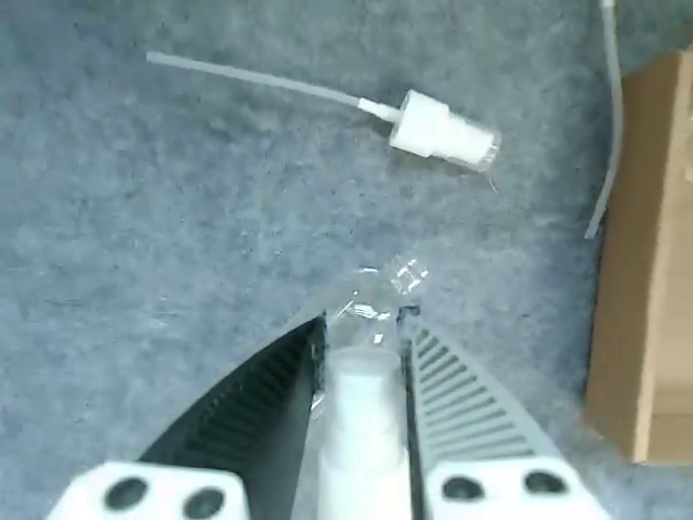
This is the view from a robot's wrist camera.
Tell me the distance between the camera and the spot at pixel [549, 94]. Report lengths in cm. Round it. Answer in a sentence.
The image puts the spot at pixel [549, 94] at a depth of 20 centimeters.
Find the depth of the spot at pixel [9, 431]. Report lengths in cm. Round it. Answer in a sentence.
Judging by eye, the spot at pixel [9, 431] is 23 centimeters from the camera.
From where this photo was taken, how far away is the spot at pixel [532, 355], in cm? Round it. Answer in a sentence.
The range from the camera to the spot at pixel [532, 355] is 22 centimeters.
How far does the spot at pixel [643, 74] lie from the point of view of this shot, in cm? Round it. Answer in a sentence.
The spot at pixel [643, 74] has a depth from the camera of 18 centimeters.
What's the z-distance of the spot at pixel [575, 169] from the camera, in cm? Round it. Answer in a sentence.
The range from the camera to the spot at pixel [575, 169] is 21 centimeters.
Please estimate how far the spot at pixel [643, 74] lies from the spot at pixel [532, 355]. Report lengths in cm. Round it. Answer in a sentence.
The real-world distance between the spot at pixel [643, 74] and the spot at pixel [532, 355] is approximately 12 centimeters.
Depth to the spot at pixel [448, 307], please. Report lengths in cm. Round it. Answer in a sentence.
The image puts the spot at pixel [448, 307] at a depth of 22 centimeters.
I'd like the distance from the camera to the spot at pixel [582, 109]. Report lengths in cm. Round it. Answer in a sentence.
The distance between the lens and the spot at pixel [582, 109] is 21 centimeters.
